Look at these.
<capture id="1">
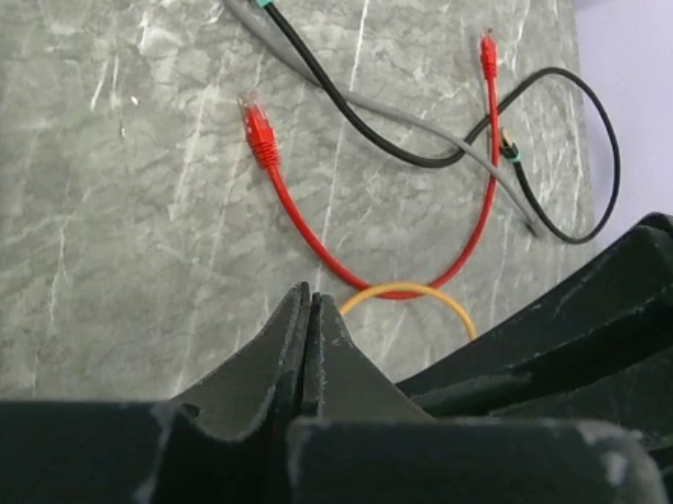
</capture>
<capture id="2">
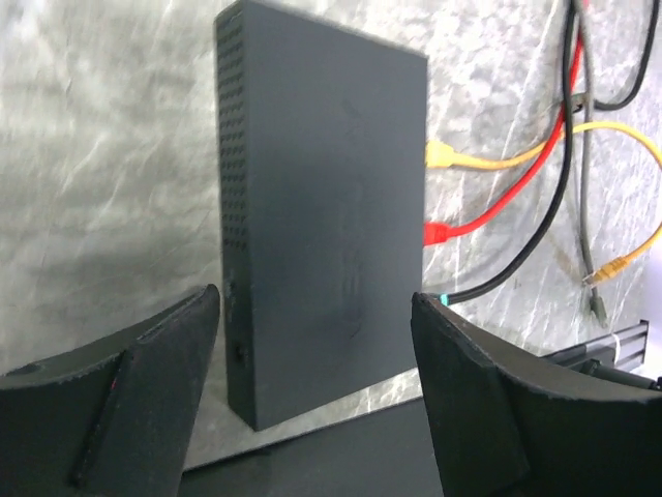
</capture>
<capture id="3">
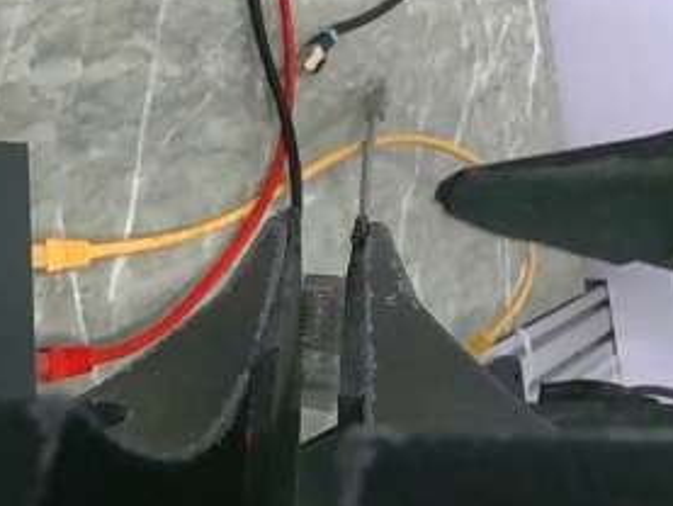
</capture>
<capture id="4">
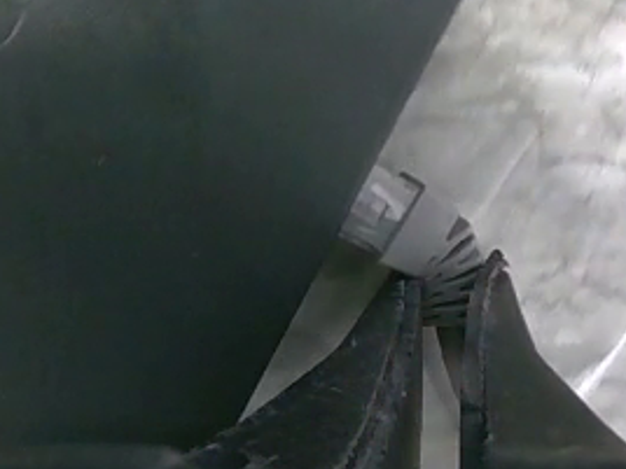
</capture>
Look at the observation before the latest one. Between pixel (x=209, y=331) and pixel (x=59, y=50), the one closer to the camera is pixel (x=209, y=331).
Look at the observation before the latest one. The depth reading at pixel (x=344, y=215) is 22.3 inches.
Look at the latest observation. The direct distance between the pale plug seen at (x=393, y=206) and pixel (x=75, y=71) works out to 1.8 inches.
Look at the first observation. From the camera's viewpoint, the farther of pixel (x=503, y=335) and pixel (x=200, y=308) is pixel (x=200, y=308).
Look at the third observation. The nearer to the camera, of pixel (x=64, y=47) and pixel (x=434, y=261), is pixel (x=64, y=47).
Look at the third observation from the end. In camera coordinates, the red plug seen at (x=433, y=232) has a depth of 8.9 inches.
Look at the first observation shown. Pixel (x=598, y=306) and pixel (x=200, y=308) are 8.0 inches apart.
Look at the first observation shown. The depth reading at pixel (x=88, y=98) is 10.5 inches.
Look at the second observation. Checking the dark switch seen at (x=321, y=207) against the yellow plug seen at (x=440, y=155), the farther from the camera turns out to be the yellow plug.
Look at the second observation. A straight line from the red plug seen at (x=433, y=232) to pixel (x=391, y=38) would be 4.1 inches long.
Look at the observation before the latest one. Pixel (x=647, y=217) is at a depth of 7.4 inches.
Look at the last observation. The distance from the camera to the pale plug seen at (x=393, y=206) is 5.1 inches.
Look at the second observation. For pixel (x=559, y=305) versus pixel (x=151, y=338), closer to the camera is pixel (x=151, y=338).
